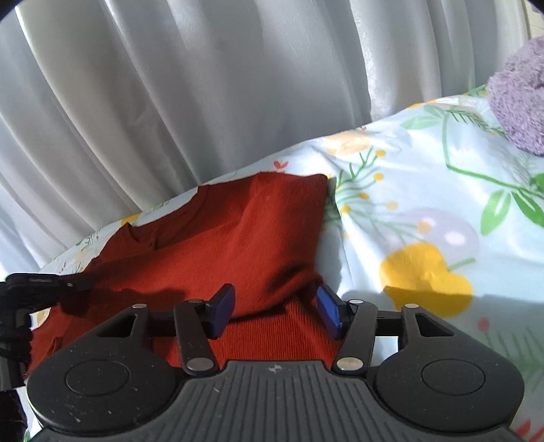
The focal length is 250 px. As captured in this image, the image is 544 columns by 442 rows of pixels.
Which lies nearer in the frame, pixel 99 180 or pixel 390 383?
pixel 390 383

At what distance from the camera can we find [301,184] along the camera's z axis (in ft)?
0.905

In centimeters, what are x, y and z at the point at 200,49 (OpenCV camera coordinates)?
(-11.2, -27.1, 29.6)

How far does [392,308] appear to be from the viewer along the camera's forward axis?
162 mm

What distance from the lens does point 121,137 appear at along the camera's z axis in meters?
0.372

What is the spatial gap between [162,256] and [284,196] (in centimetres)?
18.2

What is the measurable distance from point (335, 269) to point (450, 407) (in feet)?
0.569

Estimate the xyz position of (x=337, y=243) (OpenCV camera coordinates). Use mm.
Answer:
(56, 12, 224)

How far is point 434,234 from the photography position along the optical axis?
18.6 centimetres

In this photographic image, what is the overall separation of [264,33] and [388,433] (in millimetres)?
417

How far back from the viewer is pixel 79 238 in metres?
0.533

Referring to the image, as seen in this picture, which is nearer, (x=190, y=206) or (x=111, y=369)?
(x=111, y=369)

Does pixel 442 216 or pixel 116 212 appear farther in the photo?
pixel 116 212

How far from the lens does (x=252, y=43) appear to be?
0.300 metres

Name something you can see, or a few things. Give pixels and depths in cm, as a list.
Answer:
- floral bedsheet [408,190]: 23.0 cm
- red knit garment [218,245]: 28.4 cm

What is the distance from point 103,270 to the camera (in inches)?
13.23

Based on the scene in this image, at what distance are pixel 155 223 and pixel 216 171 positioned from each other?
0.157 m

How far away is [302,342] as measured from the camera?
0.573ft
